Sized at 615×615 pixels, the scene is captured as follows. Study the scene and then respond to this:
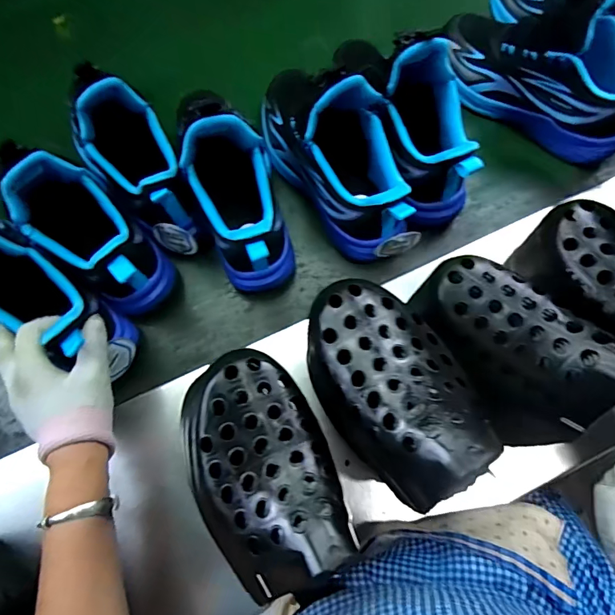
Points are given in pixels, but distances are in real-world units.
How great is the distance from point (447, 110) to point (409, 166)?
0.069m

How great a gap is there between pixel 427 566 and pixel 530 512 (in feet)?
0.364

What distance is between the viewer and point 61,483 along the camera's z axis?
1.030 ft

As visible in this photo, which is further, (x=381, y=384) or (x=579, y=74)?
(x=579, y=74)

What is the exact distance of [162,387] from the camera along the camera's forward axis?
42.5 cm

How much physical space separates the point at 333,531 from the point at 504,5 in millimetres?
616

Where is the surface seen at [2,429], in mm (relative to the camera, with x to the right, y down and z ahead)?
(-318, 127, 444)

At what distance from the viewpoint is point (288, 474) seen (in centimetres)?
25.3

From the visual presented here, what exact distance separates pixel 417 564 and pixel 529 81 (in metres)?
0.504

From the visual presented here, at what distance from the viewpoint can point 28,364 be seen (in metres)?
0.344

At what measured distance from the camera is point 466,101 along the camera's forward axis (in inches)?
20.50

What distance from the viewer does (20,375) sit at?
0.338 metres

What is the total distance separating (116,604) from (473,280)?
35.1cm

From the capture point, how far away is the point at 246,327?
1.507ft

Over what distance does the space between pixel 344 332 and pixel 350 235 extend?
0.202 metres

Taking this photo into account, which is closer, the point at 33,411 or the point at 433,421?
the point at 433,421

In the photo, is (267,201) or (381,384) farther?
(267,201)

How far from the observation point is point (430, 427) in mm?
228

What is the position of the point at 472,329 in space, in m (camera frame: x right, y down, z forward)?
(0.124, 0.017, 0.322)

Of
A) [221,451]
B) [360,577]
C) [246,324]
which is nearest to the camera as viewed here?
[221,451]

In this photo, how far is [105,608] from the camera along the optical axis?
0.959 feet

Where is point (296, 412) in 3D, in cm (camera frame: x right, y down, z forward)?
(-0.7, 6.7, 27.3)

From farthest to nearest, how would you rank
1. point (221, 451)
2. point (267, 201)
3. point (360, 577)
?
point (267, 201) > point (360, 577) > point (221, 451)
